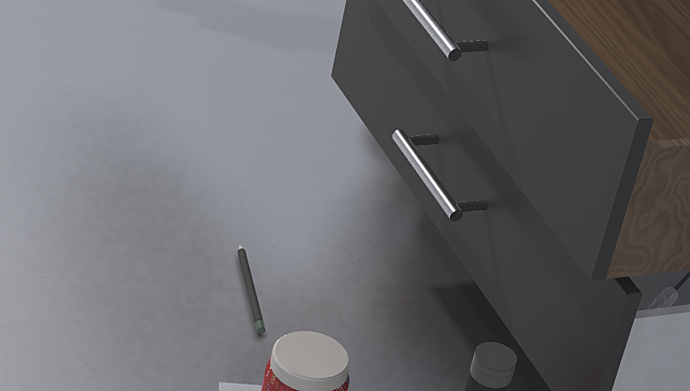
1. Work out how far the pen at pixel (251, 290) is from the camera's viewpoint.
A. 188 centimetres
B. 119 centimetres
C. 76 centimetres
A. 188 centimetres
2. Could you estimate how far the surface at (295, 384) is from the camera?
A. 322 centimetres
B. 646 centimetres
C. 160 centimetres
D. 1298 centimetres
C. 160 centimetres
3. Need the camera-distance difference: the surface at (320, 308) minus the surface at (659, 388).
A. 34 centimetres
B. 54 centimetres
A. 34 centimetres
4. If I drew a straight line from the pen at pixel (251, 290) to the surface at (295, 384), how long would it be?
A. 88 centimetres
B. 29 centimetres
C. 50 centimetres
B. 29 centimetres
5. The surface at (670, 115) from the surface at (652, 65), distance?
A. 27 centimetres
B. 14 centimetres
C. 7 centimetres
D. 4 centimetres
C. 7 centimetres
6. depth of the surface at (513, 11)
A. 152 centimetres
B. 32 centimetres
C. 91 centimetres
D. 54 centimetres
A. 152 centimetres
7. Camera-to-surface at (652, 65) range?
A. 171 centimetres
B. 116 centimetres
A. 171 centimetres
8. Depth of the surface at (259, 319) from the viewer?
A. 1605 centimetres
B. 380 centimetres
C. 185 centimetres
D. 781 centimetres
C. 185 centimetres
